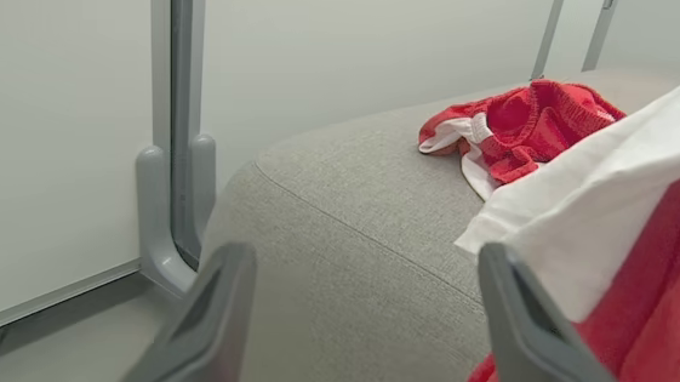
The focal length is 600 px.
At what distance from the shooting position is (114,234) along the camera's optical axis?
2.588 ft

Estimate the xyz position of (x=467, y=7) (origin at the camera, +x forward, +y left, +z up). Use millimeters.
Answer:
(1183, -256, 365)

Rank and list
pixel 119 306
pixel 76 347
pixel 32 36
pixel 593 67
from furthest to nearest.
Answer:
1. pixel 593 67
2. pixel 119 306
3. pixel 76 347
4. pixel 32 36

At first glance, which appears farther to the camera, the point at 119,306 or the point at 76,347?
the point at 119,306

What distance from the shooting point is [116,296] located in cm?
87.5

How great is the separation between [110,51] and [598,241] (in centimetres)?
64.7

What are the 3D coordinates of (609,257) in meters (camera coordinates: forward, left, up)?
(0.159, -0.075, -0.019)

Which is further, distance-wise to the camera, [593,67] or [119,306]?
[593,67]

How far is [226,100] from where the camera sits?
2.762 feet

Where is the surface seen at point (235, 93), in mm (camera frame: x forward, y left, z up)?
(851, 144, 135)

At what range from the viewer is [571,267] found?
0.163 m

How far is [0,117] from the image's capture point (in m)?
0.628

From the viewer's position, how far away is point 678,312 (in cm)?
16.1

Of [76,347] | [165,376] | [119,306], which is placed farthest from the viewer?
[119,306]

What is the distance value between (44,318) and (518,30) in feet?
3.710

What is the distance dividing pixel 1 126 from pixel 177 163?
238 millimetres

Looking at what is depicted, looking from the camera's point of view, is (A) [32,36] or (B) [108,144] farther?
(B) [108,144]

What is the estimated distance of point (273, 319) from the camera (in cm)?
50.9

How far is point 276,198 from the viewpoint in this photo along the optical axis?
521mm

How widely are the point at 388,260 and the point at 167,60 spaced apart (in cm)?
45.1

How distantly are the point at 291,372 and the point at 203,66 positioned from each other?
0.449m

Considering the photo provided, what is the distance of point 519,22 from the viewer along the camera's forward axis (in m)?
1.356
